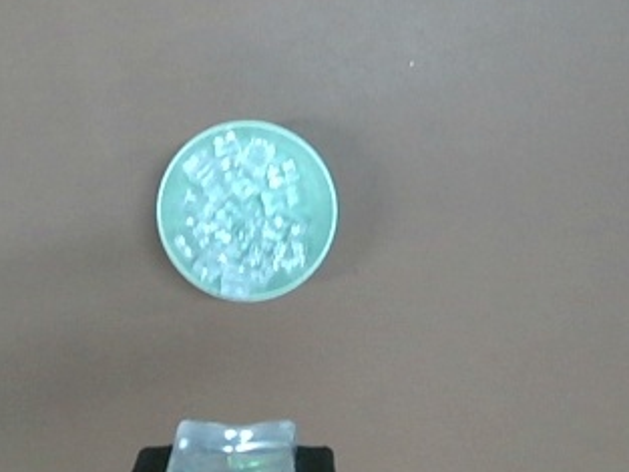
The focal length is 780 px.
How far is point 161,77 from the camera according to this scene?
23.92 inches

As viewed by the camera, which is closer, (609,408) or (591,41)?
(591,41)

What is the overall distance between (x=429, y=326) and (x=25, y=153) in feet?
1.170

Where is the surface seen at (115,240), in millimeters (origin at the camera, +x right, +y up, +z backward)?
(-161, -3, -625)

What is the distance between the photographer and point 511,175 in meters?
0.635

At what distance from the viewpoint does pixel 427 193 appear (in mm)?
633

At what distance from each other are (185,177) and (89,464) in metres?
0.263

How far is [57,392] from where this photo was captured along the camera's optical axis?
2.106ft

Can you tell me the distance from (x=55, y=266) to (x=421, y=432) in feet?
1.095

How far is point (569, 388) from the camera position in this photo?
2.184 ft

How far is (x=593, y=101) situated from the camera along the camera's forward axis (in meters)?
0.629

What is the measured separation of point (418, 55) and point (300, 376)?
0.279 metres

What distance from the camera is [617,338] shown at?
0.661 metres

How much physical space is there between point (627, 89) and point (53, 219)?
0.475m

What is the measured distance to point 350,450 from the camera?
66.4 cm

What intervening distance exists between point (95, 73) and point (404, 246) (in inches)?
11.18

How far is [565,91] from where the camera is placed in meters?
0.626

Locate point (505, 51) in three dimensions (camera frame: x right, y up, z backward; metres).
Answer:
(0.152, 0.148, -0.619)

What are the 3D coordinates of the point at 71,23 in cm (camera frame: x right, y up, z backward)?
(-19.1, 16.7, -59.7)
